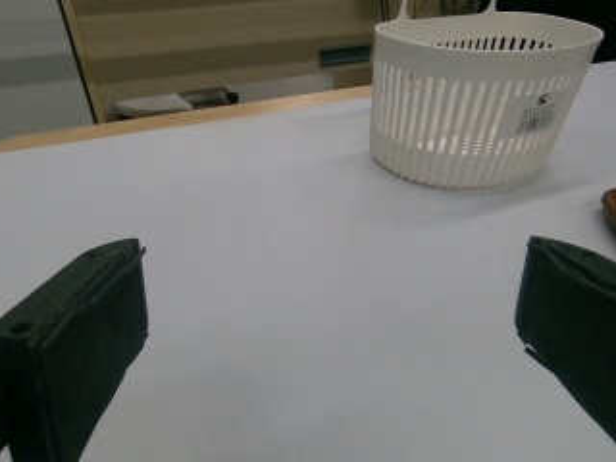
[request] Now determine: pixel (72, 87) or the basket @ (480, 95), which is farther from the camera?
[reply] Pixel (72, 87).
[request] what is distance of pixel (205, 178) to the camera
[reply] 33.3 cm.
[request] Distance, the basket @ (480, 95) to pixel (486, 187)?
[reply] 8.0 cm.
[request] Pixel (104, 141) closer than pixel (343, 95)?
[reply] Yes.
